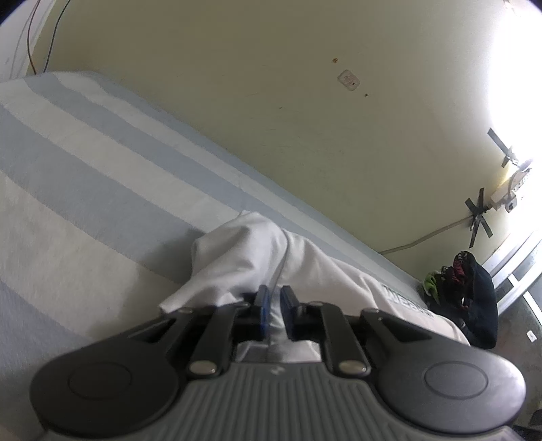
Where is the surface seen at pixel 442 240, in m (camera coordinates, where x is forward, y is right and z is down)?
(0.533, 0.414, 0.018)

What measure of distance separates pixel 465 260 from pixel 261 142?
1.718 feet

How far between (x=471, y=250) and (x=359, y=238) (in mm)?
388

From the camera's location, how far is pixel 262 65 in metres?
0.31

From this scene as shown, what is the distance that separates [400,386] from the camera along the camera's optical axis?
49mm

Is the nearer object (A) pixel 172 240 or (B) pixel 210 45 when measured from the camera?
(A) pixel 172 240

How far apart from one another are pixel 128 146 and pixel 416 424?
0.933 ft

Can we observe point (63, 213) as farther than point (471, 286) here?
No

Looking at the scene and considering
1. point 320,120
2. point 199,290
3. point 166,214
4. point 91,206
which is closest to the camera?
point 199,290

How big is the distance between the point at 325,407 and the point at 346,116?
40.6 centimetres

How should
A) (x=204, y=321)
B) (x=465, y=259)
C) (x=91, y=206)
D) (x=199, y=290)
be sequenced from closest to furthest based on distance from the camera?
(x=204, y=321) < (x=199, y=290) < (x=91, y=206) < (x=465, y=259)

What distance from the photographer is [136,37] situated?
0.26 metres

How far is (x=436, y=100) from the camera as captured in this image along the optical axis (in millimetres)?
343

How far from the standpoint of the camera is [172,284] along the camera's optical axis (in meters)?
0.15

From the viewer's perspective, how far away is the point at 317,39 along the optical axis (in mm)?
291

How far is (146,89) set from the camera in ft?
1.03

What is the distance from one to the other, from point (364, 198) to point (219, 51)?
36.1 cm

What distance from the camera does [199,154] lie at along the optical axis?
0.30 meters

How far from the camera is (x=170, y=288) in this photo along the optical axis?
14.5 centimetres

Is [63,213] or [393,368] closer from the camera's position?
[393,368]

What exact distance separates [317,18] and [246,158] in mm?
259

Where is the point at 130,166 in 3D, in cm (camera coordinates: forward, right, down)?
(19.7, -13.4, -6.1)

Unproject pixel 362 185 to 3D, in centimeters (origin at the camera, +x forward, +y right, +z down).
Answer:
(44.1, 15.7, -8.8)
